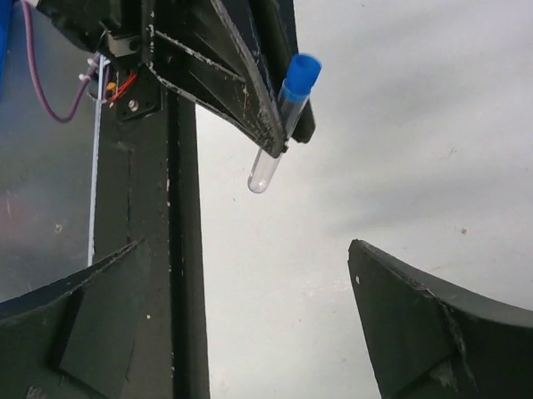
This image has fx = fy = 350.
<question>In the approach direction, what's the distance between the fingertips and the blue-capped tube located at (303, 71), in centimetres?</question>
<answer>~5.3 cm</answer>
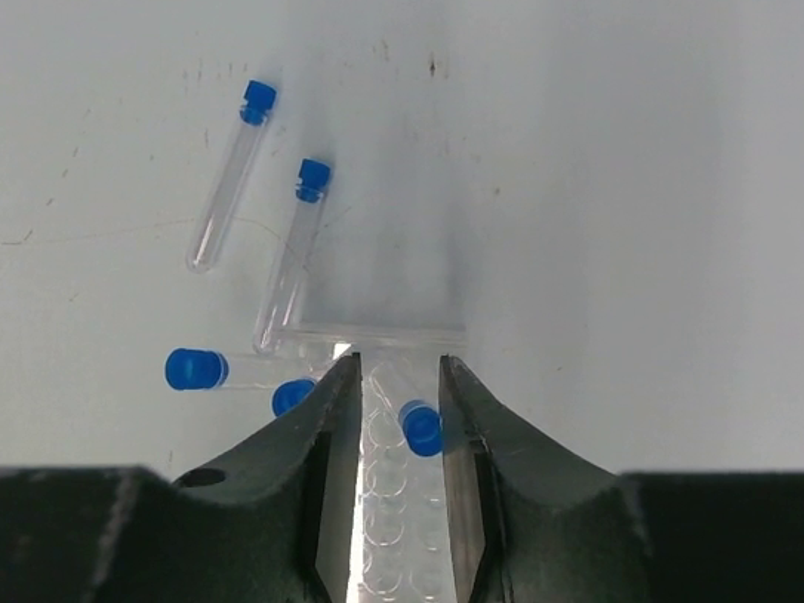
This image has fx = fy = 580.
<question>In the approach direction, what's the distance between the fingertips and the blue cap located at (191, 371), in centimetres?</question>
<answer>~1.1 cm</answer>
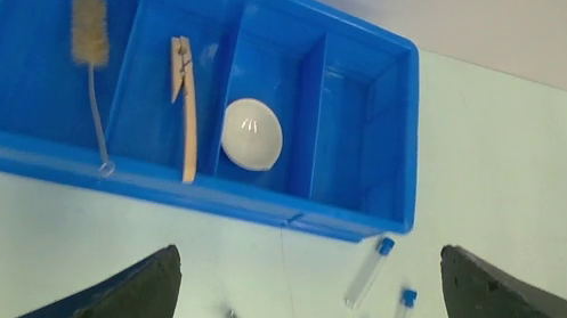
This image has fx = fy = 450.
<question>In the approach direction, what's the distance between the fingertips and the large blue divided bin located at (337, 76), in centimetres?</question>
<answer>~33.1 cm</answer>
